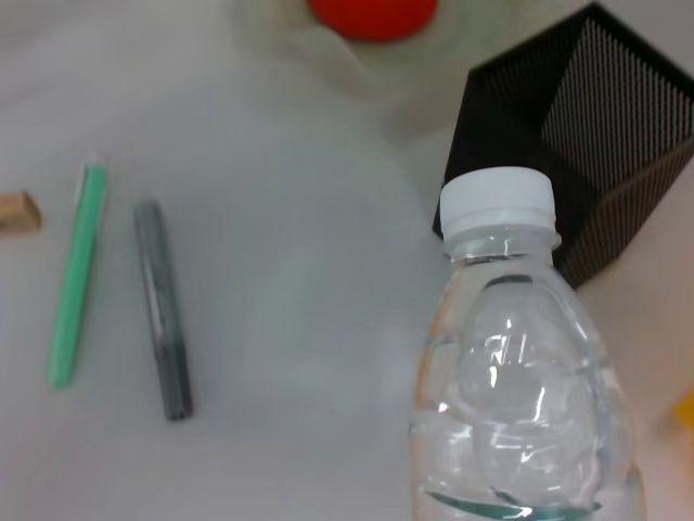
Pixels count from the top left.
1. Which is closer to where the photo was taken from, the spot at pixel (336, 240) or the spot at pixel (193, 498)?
the spot at pixel (193, 498)
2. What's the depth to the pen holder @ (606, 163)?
about 307 millimeters
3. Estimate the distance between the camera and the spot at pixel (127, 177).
about 362 millimeters
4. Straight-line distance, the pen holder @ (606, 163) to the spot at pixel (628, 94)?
about 36 millimeters
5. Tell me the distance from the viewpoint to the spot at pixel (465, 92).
about 260 millimeters
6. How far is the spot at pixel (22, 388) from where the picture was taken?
about 304 millimeters
